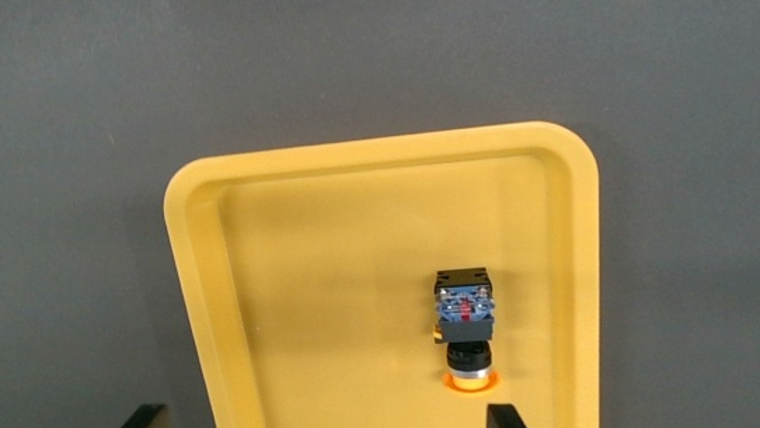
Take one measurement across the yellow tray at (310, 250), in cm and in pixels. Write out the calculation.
True size ≈ 26.6 cm
Edge pixels: (203, 375), (598, 331)
Size in the image = √((598 − 203)² + (375 − 331)²) = 397 px
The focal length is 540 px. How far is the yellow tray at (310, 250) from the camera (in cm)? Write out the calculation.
Distance = focal length × true size / size in the image = 540 × 26.6 / 397 = 36.2 cm
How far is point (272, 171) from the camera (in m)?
0.34
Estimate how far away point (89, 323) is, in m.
0.43
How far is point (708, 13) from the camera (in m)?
0.30
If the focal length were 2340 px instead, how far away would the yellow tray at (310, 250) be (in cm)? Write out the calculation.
Distance = focal length × true size / size in the image = 2340 × 26.6 / 397 = 156.8 cm
